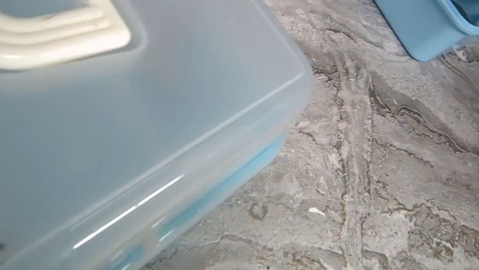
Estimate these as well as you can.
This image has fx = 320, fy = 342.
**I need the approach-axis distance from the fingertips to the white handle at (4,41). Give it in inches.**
Around 1.2 inches to go.

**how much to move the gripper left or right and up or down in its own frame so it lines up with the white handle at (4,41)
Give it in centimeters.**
You'd move 7.3 centimeters to the left and 5.7 centimeters up.

